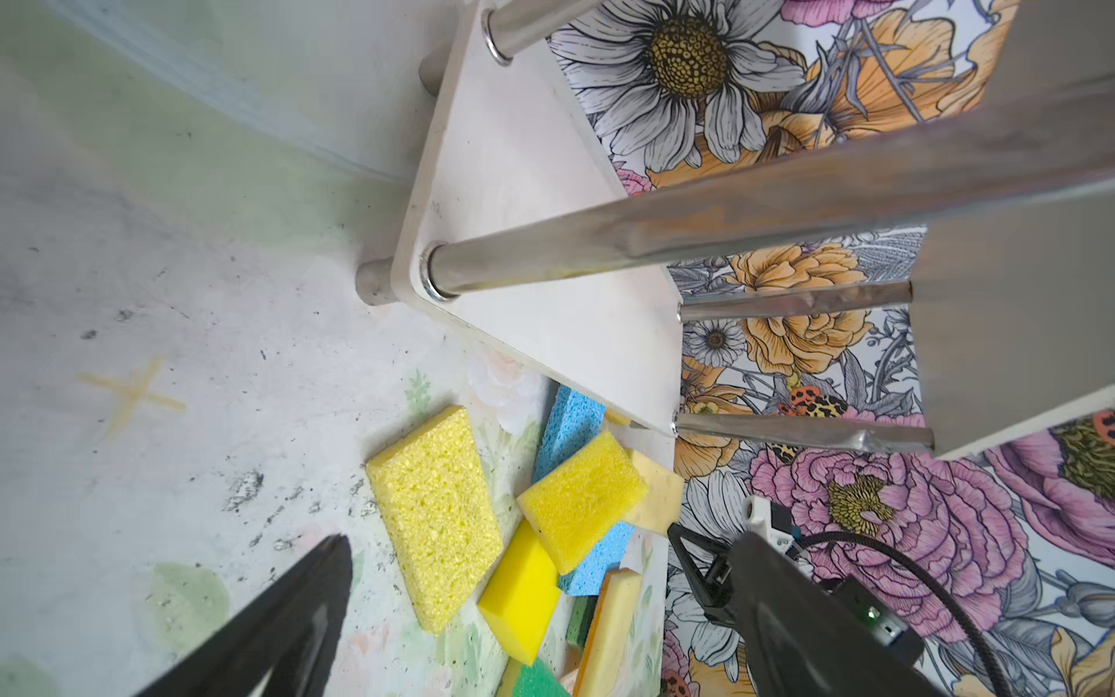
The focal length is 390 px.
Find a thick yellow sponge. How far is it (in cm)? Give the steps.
Location: (424, 475)
Opposite edges: (413, 431), (468, 596)
Size in the image = sqrt((468 - 413)**2 + (596 - 431)**2) = 174 px
Real size ~ 12.3 cm
Depth = focal length * real size / size in the image = 390 * 12.3 / 174 = 27.6 cm
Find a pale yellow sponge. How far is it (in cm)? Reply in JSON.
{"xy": [656, 512], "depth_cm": 47.1}
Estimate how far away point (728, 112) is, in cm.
50.8
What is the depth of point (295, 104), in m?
0.21
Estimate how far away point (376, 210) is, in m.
0.25
